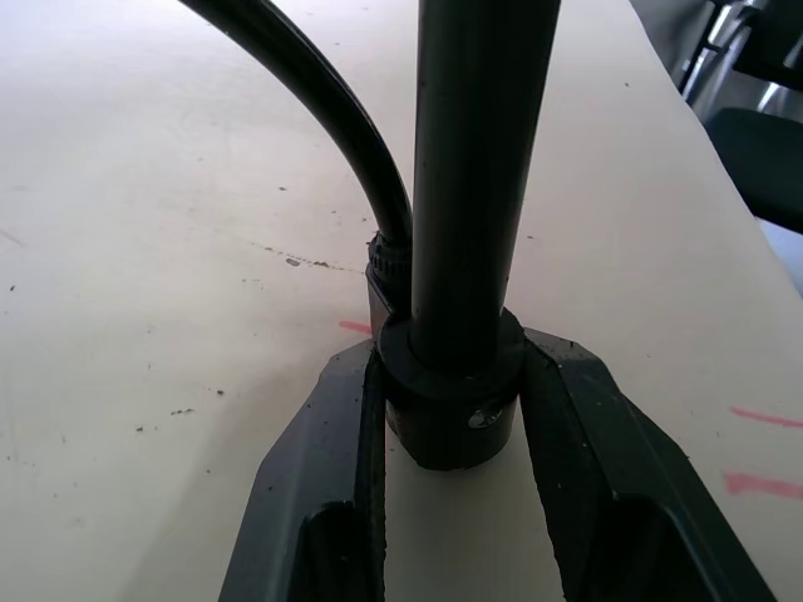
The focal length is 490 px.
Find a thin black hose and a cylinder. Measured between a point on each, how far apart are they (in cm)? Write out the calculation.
Thin black hose: pixel (255, 24), depth ≈ 6.4 cm
Cylinder: pixel (481, 206), depth ≈ 6.5 cm
Offset in the image plane ≈ 3.8 cm
Depth offset = 6.5 - 6.4 = 0.1 cm
Distance = √(offset in the image plane² + depth offset²) = √(3.8² + 0.1²) = 3.8 cm
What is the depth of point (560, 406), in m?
0.07
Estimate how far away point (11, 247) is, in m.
0.13
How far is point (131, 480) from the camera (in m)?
0.09
